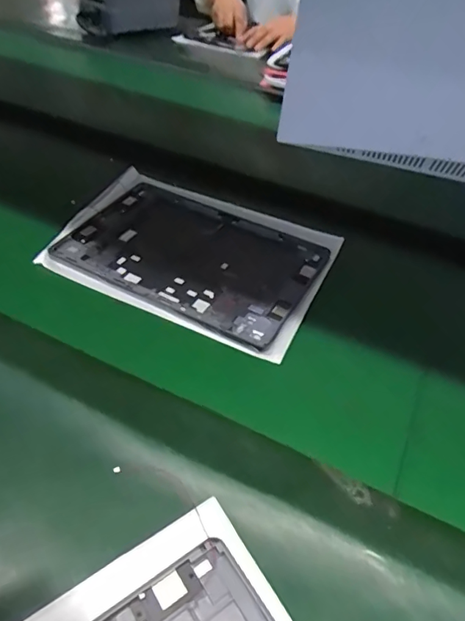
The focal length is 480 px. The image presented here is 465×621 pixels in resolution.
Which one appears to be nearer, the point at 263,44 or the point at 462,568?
the point at 462,568

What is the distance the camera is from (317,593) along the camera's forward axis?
0.941ft

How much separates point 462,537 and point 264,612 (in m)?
0.139

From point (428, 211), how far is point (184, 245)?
57.2 centimetres

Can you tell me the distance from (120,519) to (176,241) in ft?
0.970

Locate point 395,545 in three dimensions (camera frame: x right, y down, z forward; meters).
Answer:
(0.105, 0.151, 0.307)

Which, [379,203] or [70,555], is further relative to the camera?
[379,203]

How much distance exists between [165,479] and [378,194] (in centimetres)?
70.8

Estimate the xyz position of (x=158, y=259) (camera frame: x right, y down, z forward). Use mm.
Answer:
(-77, -53, 501)

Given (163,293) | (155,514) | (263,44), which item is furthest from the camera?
(263,44)

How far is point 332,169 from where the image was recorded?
80.9 centimetres

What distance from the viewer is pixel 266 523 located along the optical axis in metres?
0.311

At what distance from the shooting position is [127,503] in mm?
319

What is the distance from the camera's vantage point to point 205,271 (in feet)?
1.612

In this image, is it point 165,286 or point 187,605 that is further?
point 165,286

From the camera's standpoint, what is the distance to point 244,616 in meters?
0.275

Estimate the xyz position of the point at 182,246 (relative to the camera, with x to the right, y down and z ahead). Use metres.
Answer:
(-0.054, -0.069, 0.515)

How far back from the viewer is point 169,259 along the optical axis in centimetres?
49.8

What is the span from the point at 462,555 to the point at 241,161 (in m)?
1.072

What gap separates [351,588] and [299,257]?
0.317 meters

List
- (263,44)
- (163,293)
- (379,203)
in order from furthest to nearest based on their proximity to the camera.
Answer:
(263,44)
(379,203)
(163,293)

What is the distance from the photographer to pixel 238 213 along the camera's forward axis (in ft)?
1.834

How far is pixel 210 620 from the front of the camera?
27.4 centimetres
